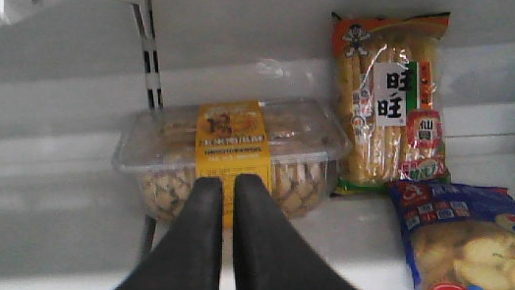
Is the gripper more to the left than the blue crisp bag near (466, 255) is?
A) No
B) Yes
B
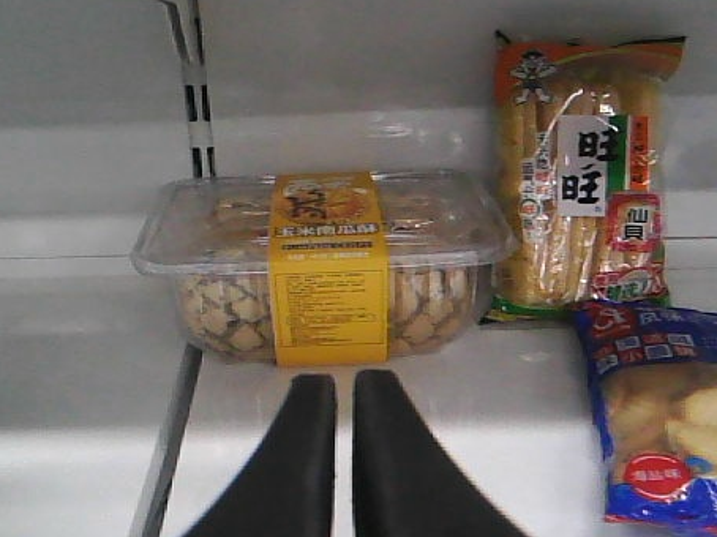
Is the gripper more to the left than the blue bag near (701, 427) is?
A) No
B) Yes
B
